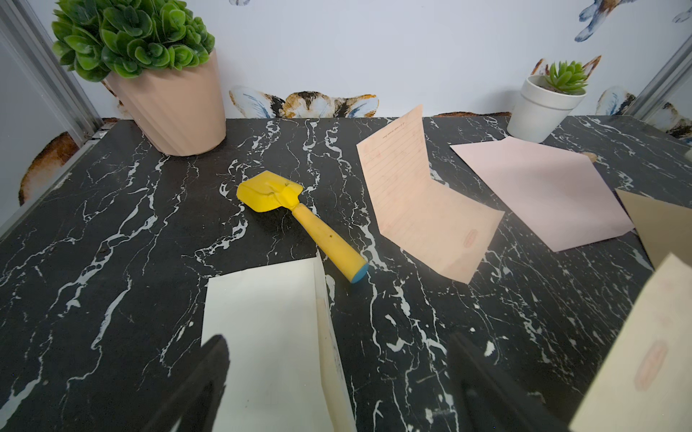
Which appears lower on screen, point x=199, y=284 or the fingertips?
the fingertips
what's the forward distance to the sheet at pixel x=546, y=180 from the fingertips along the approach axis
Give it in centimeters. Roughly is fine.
~29 cm
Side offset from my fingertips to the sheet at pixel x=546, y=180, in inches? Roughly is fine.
13 in to the right
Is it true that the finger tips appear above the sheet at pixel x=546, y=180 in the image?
no
